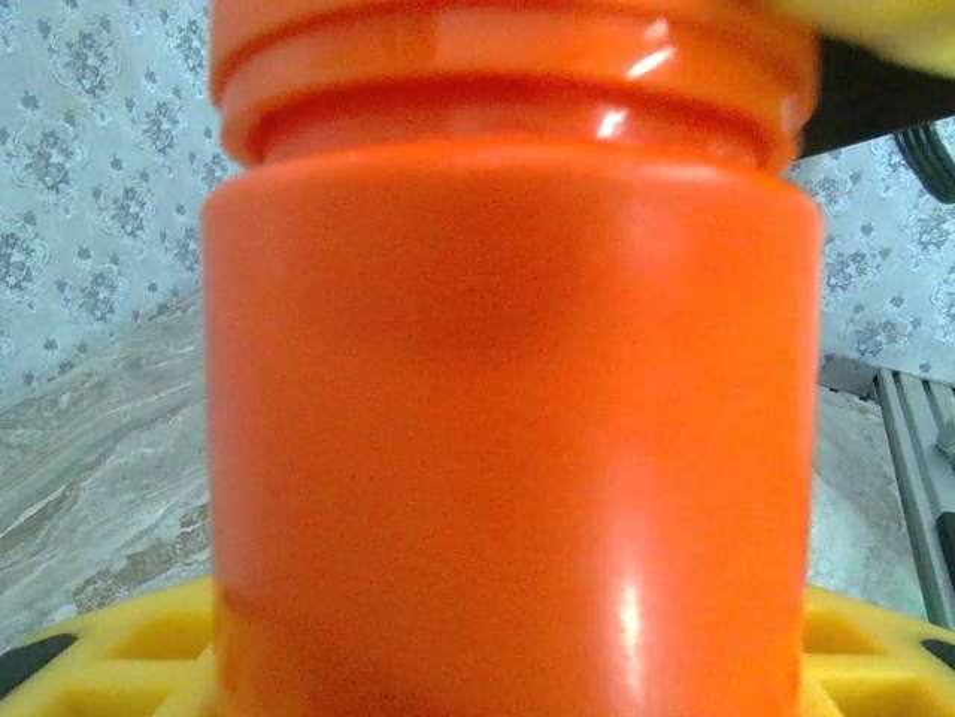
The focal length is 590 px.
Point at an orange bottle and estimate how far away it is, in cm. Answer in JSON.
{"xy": [512, 250], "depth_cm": 4.3}
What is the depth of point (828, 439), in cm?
54.0
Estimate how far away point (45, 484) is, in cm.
41.9
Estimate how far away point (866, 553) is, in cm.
44.1
